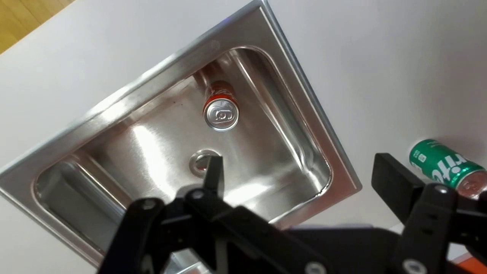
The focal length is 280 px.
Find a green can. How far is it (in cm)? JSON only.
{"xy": [445, 166], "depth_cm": 41.2}
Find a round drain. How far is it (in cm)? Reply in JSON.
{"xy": [200, 158], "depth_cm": 56.4}
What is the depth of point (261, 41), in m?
0.376
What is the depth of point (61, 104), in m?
0.381
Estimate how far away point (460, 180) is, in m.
0.389
